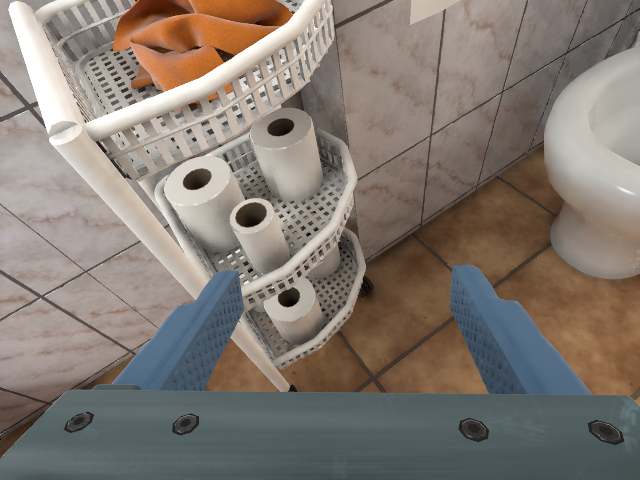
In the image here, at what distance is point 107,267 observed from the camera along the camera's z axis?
737 millimetres

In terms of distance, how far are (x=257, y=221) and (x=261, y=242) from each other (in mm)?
52

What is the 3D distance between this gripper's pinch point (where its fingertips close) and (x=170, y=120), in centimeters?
21.3

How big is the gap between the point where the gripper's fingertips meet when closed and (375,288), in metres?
0.815

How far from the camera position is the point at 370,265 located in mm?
1001

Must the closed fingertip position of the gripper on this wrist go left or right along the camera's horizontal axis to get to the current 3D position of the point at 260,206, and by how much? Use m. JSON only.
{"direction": "left", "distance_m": 0.090}

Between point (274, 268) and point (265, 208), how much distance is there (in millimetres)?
99

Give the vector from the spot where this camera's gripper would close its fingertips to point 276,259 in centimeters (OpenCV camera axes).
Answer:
(-7.2, 0.7, 37.6)

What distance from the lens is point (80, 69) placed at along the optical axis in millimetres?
434

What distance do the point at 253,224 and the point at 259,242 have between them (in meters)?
0.053

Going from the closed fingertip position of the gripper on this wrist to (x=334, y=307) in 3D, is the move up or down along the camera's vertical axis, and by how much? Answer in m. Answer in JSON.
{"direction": "down", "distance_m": 0.122}

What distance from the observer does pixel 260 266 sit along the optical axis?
54.5 cm

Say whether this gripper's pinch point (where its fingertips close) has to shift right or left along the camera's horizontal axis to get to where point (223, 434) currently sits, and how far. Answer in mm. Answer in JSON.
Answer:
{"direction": "left", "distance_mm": 27}

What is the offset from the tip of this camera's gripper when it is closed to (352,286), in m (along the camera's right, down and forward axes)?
(0.061, 0.080, 0.661)

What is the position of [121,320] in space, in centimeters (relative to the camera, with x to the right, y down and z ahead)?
(-44.7, 18.1, 85.1)

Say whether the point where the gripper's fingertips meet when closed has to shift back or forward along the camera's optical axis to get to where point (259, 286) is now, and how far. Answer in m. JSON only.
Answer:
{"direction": "forward", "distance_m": 0.326}

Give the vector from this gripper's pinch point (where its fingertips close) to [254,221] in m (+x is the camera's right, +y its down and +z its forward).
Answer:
(-0.103, -0.047, 0.373)

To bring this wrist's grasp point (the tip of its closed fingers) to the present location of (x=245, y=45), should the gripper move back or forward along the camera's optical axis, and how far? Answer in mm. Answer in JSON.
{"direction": "forward", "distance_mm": 214}

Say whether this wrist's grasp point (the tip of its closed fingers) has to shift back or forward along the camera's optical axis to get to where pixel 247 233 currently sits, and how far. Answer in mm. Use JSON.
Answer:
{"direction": "forward", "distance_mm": 316}

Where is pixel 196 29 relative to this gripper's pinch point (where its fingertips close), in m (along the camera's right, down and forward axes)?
(-0.130, -0.225, 0.205)
